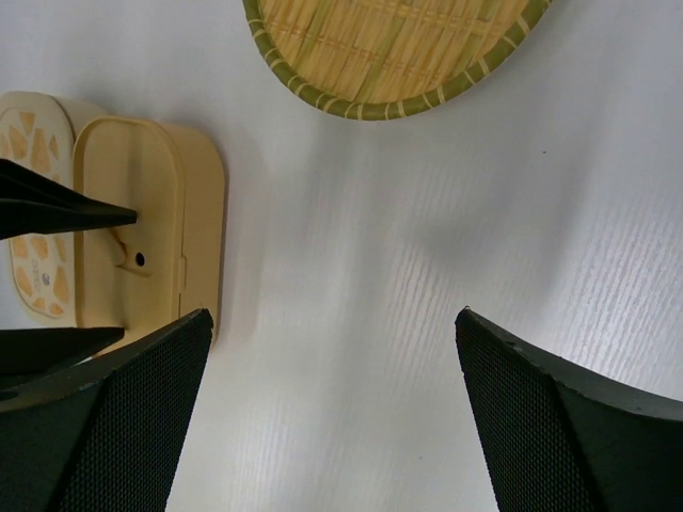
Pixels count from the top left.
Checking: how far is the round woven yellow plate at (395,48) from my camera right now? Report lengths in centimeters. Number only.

21.8

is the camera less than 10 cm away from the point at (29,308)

Nope.

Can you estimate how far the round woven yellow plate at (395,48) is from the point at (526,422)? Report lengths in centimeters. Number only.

19.3

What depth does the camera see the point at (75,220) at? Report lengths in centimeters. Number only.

23.1

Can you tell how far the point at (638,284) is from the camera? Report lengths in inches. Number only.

7.8

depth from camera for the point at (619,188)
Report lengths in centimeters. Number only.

19.4

